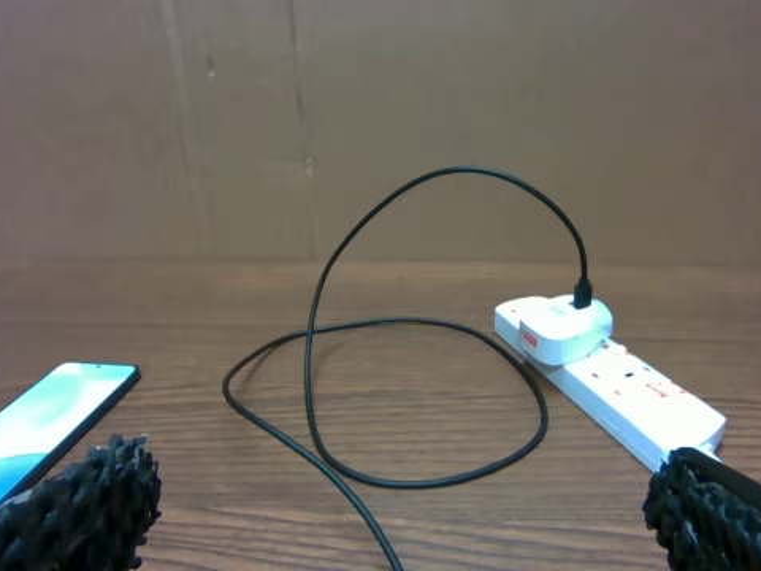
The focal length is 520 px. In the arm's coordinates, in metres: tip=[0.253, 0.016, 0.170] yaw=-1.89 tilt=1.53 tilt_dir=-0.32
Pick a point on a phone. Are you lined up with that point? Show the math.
Phone: pixel (2, 459)
Where the gripper would land if lowered straight down: below the image
Gap right in the image ≈ -0.279 m
Gap up in the image ≈ 0.179 m
Image right, in the arm's axes = (cos(yaw), sin(yaw)) = (cos(-1.89), sin(-1.89)) = (-0.314, -0.949)
Image up, in the arm's axes = (-sin(yaw), cos(yaw)) = (0.949, -0.314)
Move = gap right * image right + gap up * image up = -0.279 * (-0.314, -0.949) + 0.179 * (0.949, -0.314) = (0.257, 0.209) m
Goal = tip + move = (0.253, 0.016) + (0.257, 0.209) = (0.510, 0.225) m
Distance to move = sqrt(0.257^2 + 0.209^2) = 0.331 m
Lined up (within 0.02 m)? 0.331 >= 0.02, so no
